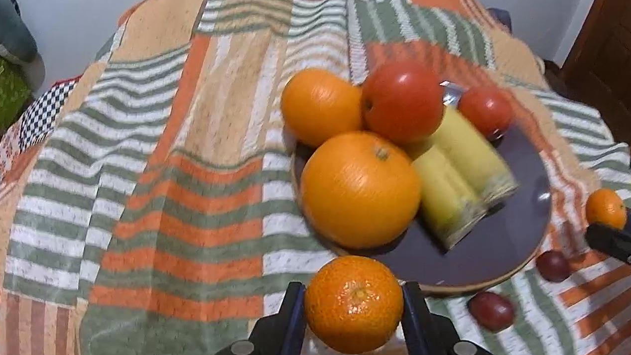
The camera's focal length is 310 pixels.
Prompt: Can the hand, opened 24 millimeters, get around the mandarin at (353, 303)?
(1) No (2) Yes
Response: (1) No

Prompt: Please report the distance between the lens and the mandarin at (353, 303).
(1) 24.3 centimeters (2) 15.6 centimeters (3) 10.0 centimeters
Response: (3) 10.0 centimeters

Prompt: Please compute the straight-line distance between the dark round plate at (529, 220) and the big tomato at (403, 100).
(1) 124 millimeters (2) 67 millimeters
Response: (1) 124 millimeters

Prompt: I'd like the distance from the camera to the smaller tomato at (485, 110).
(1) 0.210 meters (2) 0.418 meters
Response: (1) 0.210 meters

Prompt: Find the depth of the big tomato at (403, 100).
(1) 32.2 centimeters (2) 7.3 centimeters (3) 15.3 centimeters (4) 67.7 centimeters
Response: (3) 15.3 centimeters

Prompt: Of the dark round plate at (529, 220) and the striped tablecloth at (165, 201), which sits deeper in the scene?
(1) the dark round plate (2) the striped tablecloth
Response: (1) the dark round plate

